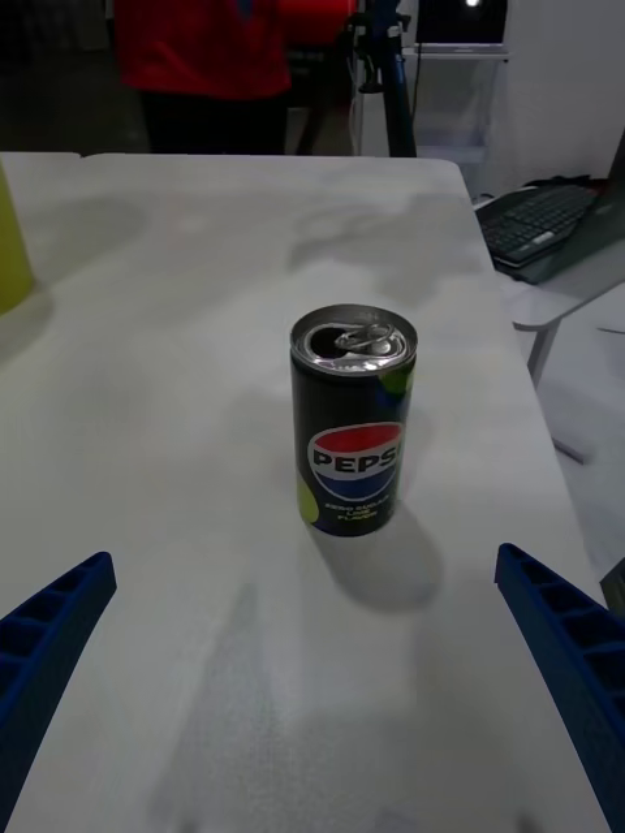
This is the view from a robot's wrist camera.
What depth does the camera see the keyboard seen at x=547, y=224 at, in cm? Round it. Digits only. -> 93
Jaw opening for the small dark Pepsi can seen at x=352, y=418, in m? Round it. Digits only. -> 0.05
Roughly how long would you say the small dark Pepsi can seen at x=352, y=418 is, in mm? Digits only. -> 112
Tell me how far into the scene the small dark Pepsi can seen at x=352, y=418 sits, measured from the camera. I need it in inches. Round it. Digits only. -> 8
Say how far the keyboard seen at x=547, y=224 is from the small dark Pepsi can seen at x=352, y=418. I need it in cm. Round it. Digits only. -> 91
